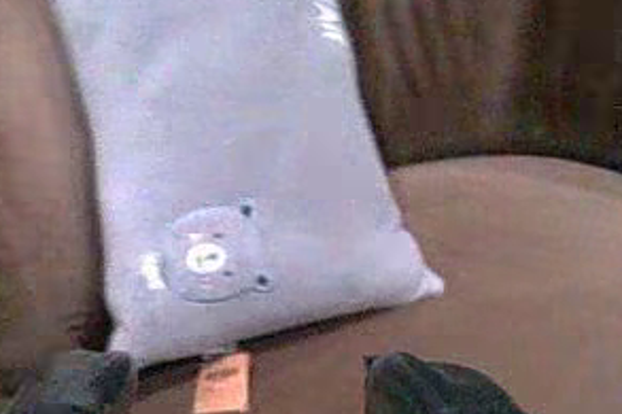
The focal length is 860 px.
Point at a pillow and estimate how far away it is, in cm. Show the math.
Pixel: (249, 215)
Endpoints: (89, 122), (350, 55)
Span in the image = √((350 - 89)² + (122 - 55)²) = 269 px
True span ≈ 22.5 cm
Depth = focal length × true span / span in the image = 860 × 22.5 / 269 = 71.9 cm
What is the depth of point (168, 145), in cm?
66.6
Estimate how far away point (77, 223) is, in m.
0.70
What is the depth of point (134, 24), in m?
0.68
